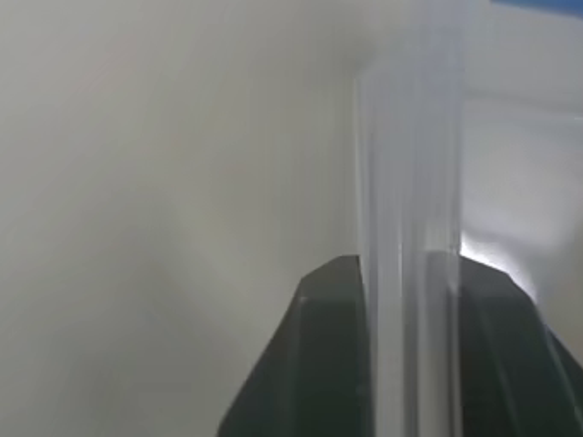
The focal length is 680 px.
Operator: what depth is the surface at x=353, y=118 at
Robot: 6.0 inches.
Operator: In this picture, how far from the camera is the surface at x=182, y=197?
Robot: The surface at x=182, y=197 sits about 5.6 inches away.
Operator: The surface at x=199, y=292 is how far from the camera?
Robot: I'd say 5.5 inches.
